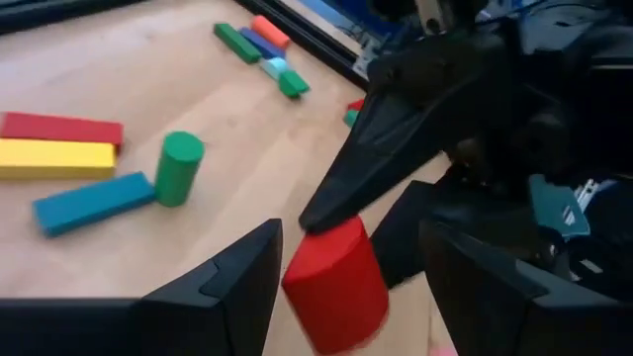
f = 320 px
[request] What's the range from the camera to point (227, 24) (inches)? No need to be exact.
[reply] Approximately 18 in.
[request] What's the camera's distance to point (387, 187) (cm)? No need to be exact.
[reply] Around 11 cm.
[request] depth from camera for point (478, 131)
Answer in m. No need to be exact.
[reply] 0.11 m, roughly.
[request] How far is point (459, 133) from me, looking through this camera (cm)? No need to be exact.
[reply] 11 cm, roughly.
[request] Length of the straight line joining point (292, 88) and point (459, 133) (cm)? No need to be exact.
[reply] Roughly 36 cm in a straight line.
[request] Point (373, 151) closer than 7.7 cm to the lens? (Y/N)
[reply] N
